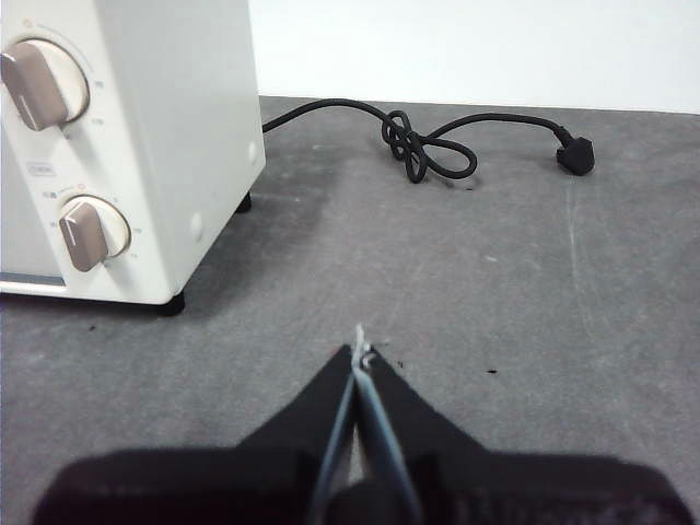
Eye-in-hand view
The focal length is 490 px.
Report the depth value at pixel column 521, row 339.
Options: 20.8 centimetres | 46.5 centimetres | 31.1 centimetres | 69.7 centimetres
31.1 centimetres
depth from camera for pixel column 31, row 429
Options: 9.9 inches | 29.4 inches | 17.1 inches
9.9 inches
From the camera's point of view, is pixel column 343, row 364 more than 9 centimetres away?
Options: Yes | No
Yes
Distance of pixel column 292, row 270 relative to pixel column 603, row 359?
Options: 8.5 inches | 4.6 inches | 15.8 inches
8.5 inches
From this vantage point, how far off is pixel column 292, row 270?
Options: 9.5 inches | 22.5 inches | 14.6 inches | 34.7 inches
14.6 inches
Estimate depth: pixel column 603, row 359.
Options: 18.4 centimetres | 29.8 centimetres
29.8 centimetres
